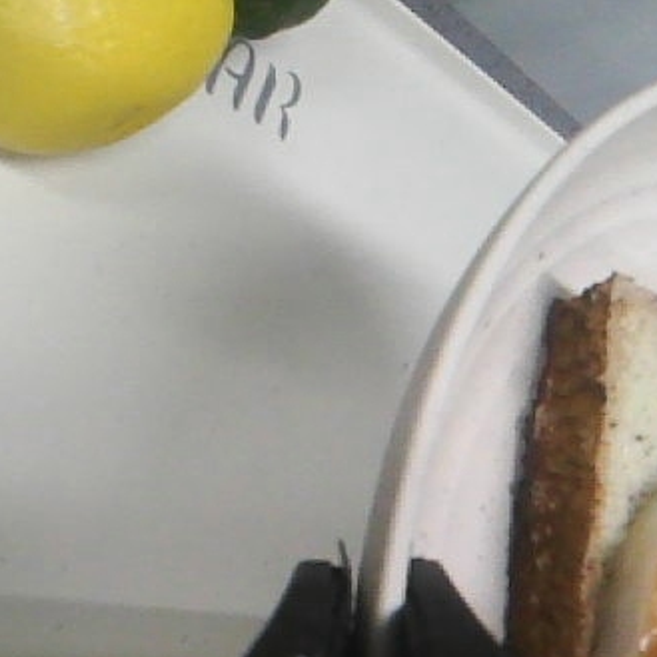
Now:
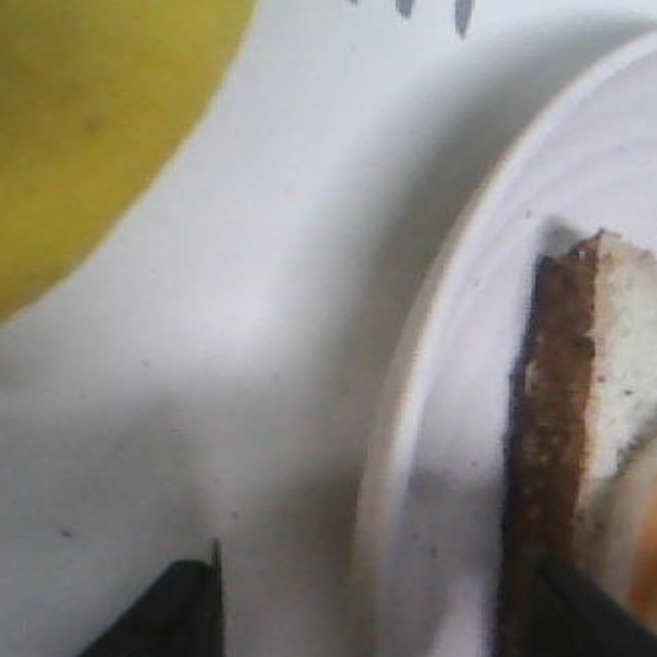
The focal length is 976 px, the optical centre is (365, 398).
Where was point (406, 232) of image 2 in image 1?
[236, 207]
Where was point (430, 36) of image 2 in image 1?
[252, 131]
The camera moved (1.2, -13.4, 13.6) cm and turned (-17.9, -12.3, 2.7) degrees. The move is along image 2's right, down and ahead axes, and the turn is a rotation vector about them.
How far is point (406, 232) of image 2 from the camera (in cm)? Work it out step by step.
Same point in image 1: (236, 207)
Lens distortion: small
With the camera's turn undone = (236, 207) rotated by (17.9, 12.3, -2.7) degrees = (428, -139)
Shift in y = -139 − 232 = -371 px
Pixels from centre = -139 − 398 = -537 px
Depth = (focal length × move down − pixels from centre × move ahead) ÷ shift = (976 × (-13.4) − (-537) × 13.6) ÷ (-371) = (-13078.4 − (-7303.2)) ÷ (-371) = -5775.2 ÷ (-371) = 15.6 cm
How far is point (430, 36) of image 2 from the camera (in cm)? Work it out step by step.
Same point in image 1: (252, 131)
Lens distortion: small
With the camera's turn undone = (252, 131) rotated by (17.9, 12.3, -2.7) degrees = (441, -238)
Shift in y = -238 − 36 = -274 px
Pixels from centre = -238 − 398 = -636 px
Depth = (focal length × move down − pixels from centre × move ahead) ÷ shift = (976 × (-13.4) − (-636) × 13.6) ÷ (-274) = (-13078.4 − (-8649.6)) ÷ (-274) = -4428.8 ÷ (-274) = 16.2 cm
